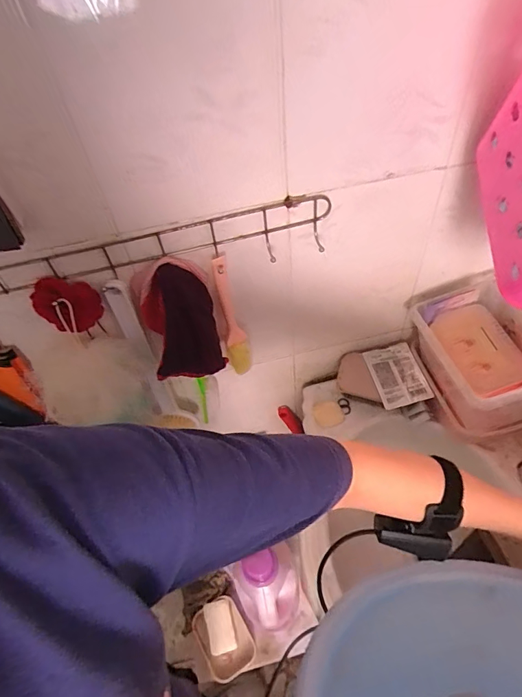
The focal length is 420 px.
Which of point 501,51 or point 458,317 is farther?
point 458,317

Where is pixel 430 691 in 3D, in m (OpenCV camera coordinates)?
(0.190, 0.383, 0.467)

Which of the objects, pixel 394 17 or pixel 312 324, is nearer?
pixel 394 17

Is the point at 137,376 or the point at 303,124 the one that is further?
the point at 137,376

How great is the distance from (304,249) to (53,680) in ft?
1.525

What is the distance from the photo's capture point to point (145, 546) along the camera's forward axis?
22.7 cm

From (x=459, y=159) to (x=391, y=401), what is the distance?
356mm

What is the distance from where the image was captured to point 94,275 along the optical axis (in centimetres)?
49.6

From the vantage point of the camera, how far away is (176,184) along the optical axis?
1.400ft

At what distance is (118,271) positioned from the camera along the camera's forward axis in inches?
19.60

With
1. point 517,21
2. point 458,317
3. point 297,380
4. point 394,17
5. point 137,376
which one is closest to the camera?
point 394,17

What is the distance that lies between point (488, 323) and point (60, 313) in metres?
0.589

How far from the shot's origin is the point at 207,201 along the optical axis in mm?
450

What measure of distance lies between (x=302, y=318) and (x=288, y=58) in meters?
0.348

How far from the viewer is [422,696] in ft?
1.520

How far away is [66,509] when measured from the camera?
0.188 m

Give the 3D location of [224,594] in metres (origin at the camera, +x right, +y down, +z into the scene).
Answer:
(-0.076, 0.516, 0.876)

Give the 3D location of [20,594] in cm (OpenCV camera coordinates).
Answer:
(-10.1, 10.3, 17.5)

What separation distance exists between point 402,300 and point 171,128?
420 mm

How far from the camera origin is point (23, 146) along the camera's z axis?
390mm

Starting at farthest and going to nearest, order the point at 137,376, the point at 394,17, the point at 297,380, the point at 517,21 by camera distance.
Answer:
1. the point at 297,380
2. the point at 137,376
3. the point at 517,21
4. the point at 394,17

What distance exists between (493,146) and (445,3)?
13.0 centimetres

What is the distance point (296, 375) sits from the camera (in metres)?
0.738
